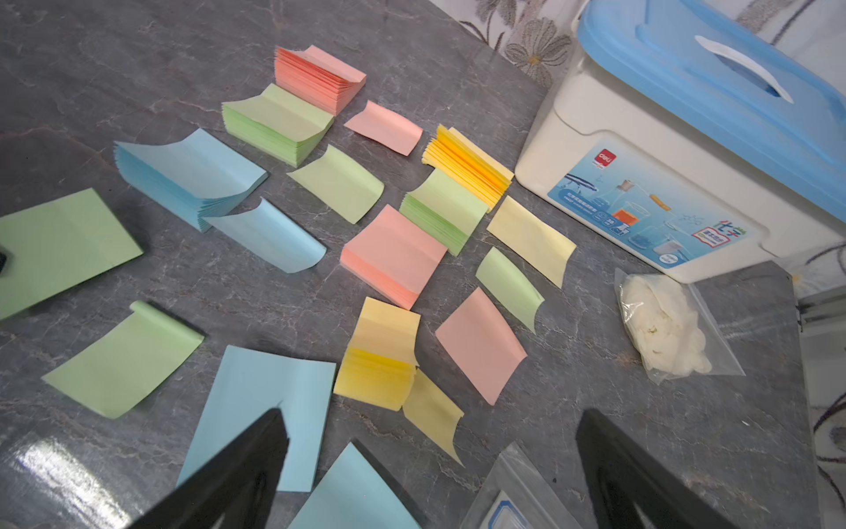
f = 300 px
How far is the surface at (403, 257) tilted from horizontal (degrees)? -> 21°
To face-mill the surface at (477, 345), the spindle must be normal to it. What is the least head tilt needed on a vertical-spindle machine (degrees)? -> 3°
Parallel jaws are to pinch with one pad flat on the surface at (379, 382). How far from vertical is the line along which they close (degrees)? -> 41°
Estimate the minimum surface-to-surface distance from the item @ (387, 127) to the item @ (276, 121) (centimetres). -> 1.5 cm
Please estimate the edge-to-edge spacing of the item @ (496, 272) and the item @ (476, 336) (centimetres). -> 1.1 cm
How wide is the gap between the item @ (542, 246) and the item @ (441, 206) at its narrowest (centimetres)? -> 1.3 cm
